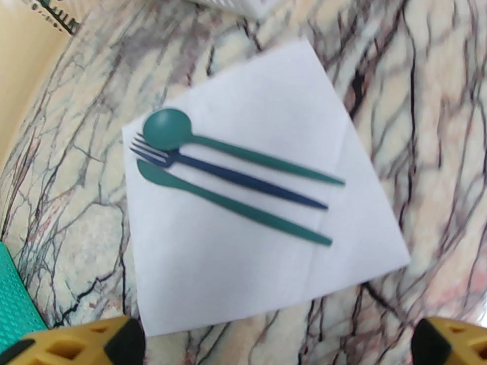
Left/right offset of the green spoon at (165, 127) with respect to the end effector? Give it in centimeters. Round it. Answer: left 8cm
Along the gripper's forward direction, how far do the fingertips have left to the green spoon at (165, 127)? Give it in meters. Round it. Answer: 0.19m
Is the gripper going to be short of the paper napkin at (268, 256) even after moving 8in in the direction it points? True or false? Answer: false
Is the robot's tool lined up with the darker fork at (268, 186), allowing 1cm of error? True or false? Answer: false
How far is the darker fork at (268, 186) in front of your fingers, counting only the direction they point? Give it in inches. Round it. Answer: 5in
